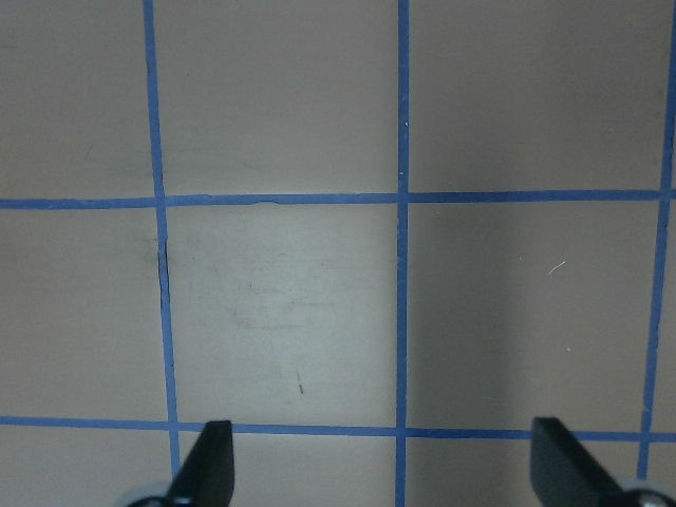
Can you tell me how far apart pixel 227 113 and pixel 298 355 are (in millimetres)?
249

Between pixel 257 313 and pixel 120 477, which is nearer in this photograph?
pixel 257 313

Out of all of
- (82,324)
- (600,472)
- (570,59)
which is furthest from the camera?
(82,324)

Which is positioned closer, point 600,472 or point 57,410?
point 600,472

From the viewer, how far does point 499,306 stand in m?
0.475

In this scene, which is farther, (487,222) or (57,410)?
(57,410)

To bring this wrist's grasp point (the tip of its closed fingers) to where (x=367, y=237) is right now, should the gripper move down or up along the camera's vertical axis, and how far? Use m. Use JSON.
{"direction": "up", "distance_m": 0.074}

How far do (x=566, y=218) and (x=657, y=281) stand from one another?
106 millimetres

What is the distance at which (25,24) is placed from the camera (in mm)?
472

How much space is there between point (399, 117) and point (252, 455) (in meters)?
0.377

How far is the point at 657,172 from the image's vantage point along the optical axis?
1.467 feet

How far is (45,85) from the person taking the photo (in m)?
0.479

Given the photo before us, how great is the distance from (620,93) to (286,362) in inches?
15.96

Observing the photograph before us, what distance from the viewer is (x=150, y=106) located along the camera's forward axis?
1.556 ft

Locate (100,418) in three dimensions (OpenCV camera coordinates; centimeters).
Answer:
(-26.0, 17.9, 52.4)

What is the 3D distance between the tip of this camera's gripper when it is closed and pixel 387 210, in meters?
0.327

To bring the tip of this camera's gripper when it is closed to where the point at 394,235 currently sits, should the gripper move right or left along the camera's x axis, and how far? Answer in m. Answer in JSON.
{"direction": "right", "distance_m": 0.038}

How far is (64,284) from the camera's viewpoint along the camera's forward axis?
0.506 meters

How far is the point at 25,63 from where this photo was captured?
0.478 m

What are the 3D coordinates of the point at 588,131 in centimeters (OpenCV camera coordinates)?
(22.5, -11.1, 44.7)

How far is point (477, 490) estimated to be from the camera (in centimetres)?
50.3

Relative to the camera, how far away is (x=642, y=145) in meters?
0.445

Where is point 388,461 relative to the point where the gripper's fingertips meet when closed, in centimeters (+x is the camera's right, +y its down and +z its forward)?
(3.5, 15.7, 34.5)

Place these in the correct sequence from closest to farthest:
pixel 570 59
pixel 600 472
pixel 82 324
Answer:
1. pixel 600 472
2. pixel 570 59
3. pixel 82 324

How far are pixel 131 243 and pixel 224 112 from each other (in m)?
0.163

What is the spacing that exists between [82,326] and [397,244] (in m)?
0.339

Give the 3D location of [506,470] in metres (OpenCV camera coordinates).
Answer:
(0.167, 0.222, 0.497)
